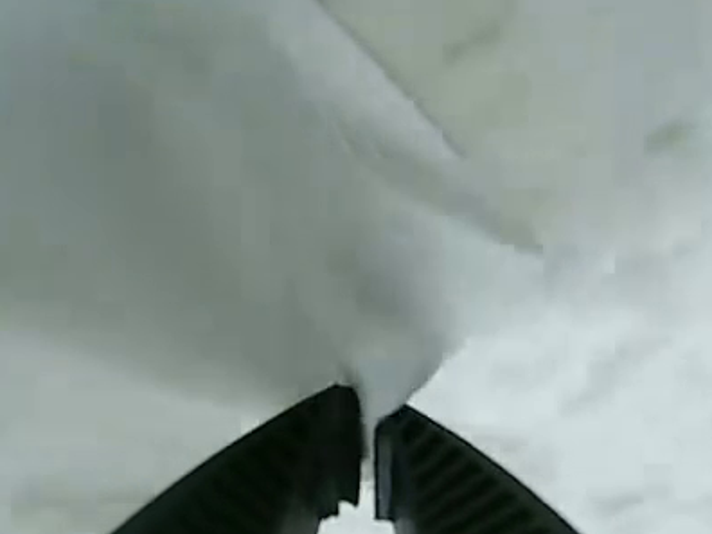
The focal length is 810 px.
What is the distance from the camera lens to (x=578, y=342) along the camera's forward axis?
0.419ft

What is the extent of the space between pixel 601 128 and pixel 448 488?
0.054 metres

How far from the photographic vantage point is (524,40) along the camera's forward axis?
0.360 feet

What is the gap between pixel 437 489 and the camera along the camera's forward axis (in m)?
0.107

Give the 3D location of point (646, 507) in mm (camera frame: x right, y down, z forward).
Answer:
(52, 43, 140)

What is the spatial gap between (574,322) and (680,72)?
40 mm

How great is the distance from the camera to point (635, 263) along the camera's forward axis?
0.122m

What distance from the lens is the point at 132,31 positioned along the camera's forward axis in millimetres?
113

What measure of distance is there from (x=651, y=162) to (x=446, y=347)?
0.136 ft

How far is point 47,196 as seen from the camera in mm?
123

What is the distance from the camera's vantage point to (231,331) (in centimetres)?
12.9

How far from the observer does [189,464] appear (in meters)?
0.140

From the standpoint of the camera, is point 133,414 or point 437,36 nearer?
point 437,36

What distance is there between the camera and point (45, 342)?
13.3 centimetres

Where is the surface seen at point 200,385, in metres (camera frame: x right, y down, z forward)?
(-0.025, 0.019, 0.133)

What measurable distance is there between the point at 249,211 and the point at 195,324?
2.1cm

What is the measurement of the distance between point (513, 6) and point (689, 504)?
3.58 inches

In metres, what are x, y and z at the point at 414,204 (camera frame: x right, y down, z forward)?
(0.009, -0.009, 0.119)
